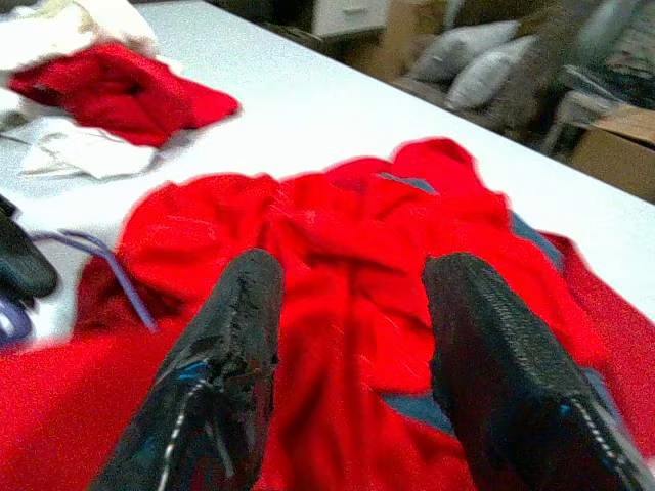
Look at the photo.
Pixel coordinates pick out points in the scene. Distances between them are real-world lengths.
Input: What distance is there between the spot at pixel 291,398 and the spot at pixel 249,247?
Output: approx. 5.1 inches
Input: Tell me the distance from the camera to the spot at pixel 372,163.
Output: approx. 21.1 inches
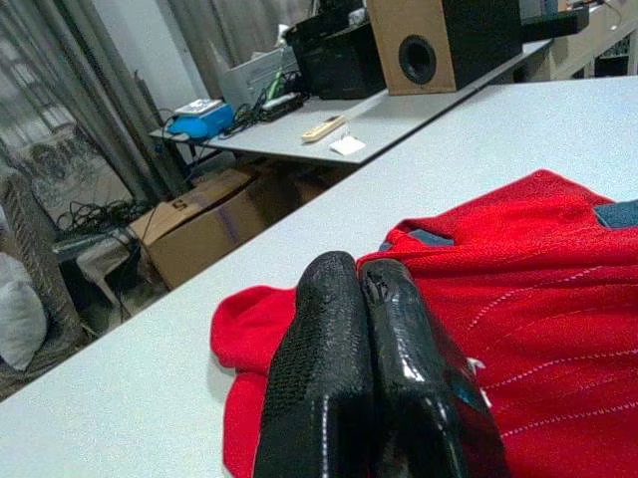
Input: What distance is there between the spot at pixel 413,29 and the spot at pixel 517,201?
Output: approx. 27.8 inches
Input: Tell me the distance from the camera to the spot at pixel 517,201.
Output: approx. 14.3 inches
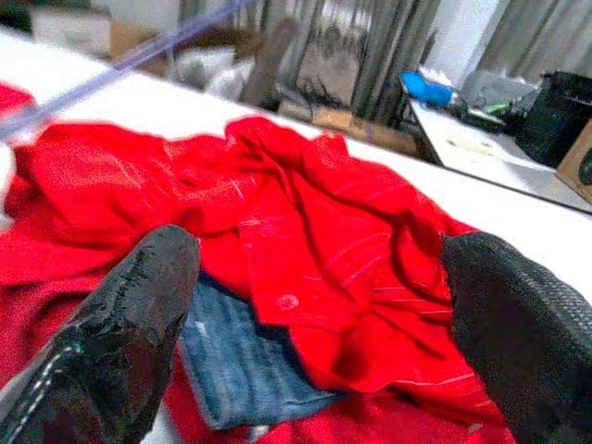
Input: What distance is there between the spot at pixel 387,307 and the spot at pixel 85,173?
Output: approx. 8.1 inches
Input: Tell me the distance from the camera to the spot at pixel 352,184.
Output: approx. 8.8 inches
